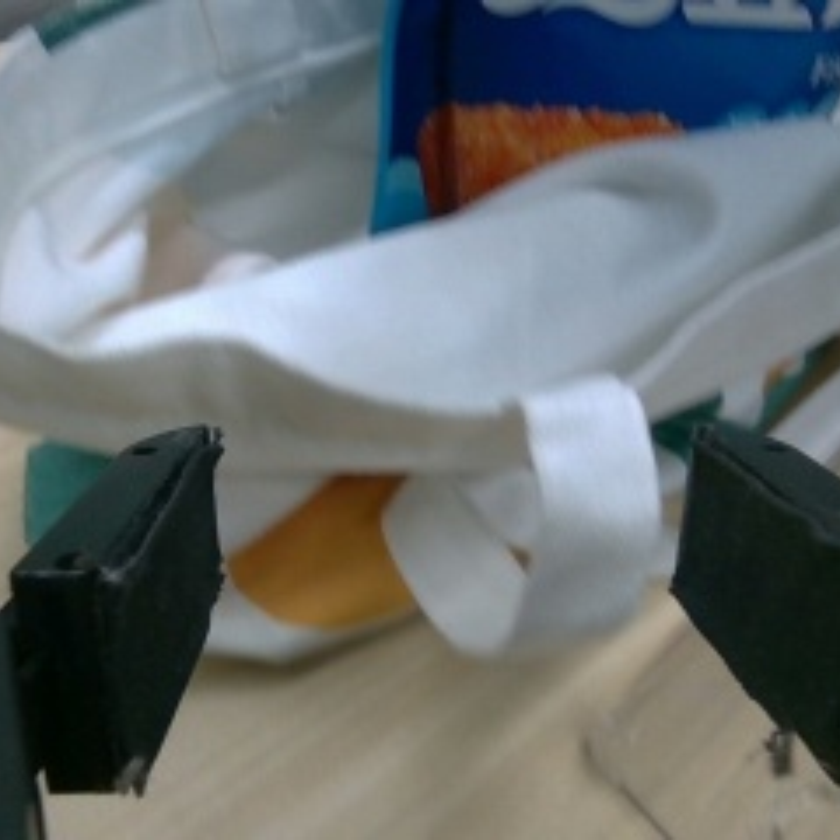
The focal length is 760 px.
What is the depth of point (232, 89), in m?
0.199
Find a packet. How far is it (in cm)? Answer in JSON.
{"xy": [523, 78], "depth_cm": 18.0}
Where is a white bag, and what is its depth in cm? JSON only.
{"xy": [162, 288], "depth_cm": 19.9}
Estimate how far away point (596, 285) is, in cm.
17.7
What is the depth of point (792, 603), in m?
0.076
